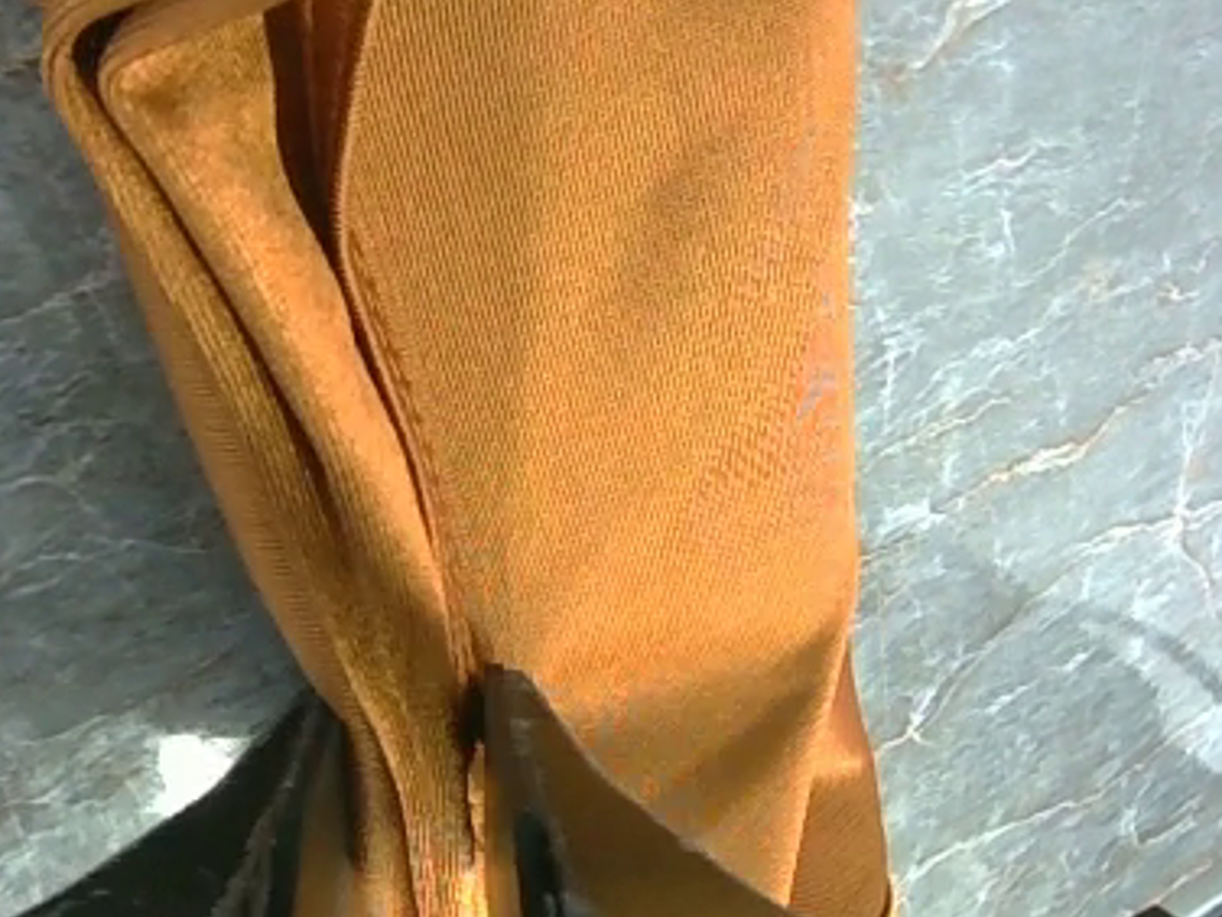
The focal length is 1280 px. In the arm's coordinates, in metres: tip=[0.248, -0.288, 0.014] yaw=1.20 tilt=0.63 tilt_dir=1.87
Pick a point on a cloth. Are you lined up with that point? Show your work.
Cloth: pixel (453, 60)
Where the gripper would land if it went straight down: (410, 703)
Offset right in the image ≈ 0.005 m
Offset up in the image ≈ 0.071 m
Image right, in the arm's axes = (cos(yaw), sin(yaw)) = (cos(1.20), sin(1.20)) = (0.362, 0.932)
Image up, in the arm's axes = (-sin(yaw), cos(yaw)) = (-0.932, 0.362)
Move = offset right · image right + offset up · image up = 0.005 · (0.362, 0.932) + 0.071 · (-0.932, 0.362) = (-0.064, 0.030) m
Goal = tip + move = (0.248, -0.288) + (-0.064, 0.030) = (0.184, -0.258) m
Length of the move = √((-0.064)² + 0.030²) = 0.071 m
Lined up (within 0.02 m)? 0.071 ≥ 0.02, so no
